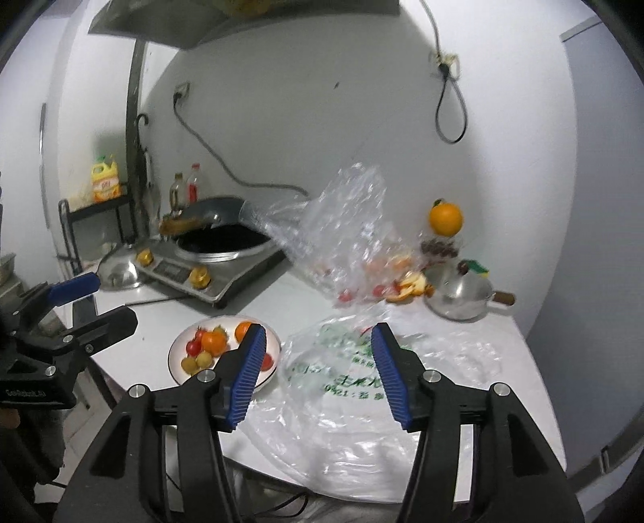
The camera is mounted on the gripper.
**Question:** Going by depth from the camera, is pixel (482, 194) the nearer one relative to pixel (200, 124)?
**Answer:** yes

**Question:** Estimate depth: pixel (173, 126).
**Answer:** ~82.2 cm

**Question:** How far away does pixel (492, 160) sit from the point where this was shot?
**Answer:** ~56.5 cm

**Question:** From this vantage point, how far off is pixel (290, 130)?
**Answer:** ~72.0 cm

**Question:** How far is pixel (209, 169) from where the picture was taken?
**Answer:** ~85.3 cm

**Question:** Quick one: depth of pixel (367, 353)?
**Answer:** ~38.3 cm

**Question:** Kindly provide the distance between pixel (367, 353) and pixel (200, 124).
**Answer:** ~97.9 cm

